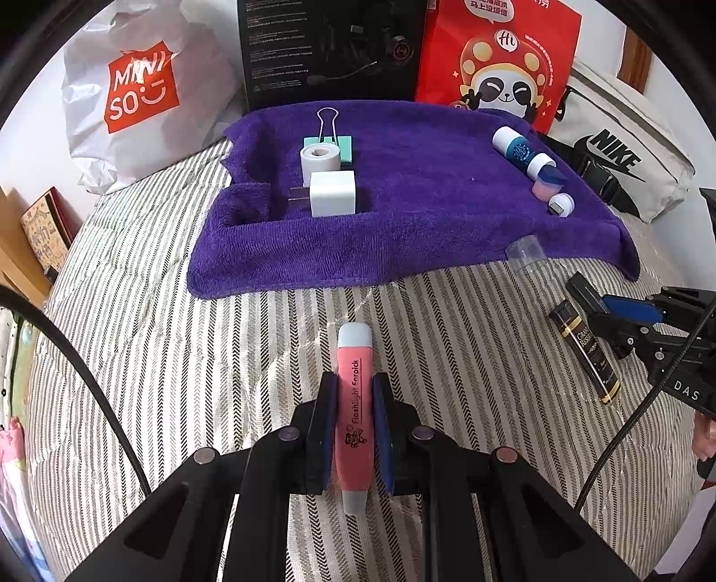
the blue-and-white tube at (x=521, y=151) depth from viewpoint: 22 centimeters
the white tape roll at (x=319, y=161) camera depth: 17 centimeters
the pink highlighter at (x=355, y=416) depth (from camera): 11 centimeters
the white charger cube at (x=333, y=193) camera distance: 16 centimeters
additional distance the pink-and-blue eraser at (x=548, y=181) beyond pixel (x=371, y=276): 4 centimeters
